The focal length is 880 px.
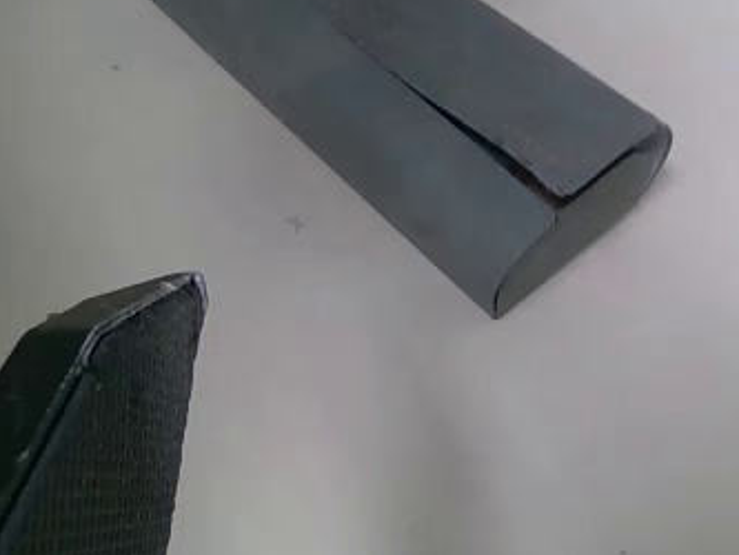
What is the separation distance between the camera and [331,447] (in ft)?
0.619

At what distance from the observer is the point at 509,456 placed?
191 mm

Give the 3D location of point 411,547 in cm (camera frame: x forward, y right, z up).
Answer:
(17.8, 0.9, -5.4)

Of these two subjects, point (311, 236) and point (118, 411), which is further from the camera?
point (311, 236)

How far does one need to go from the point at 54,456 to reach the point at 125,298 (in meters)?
0.023

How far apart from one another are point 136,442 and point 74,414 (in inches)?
0.52

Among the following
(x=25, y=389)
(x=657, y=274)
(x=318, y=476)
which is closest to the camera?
(x=25, y=389)

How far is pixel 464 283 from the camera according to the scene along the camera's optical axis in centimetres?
21.5

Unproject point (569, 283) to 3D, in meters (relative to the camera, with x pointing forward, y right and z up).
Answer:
(0.221, 0.051, -0.001)

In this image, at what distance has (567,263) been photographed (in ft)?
0.733

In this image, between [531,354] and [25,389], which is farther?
[531,354]

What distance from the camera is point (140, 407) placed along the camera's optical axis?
81mm

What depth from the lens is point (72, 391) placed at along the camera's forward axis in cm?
6.9

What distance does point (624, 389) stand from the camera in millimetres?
202

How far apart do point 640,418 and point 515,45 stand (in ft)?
0.329

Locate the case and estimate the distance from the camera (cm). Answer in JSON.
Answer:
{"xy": [393, 96], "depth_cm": 21.5}

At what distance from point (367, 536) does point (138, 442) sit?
107 mm

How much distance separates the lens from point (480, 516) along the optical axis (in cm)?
18.2
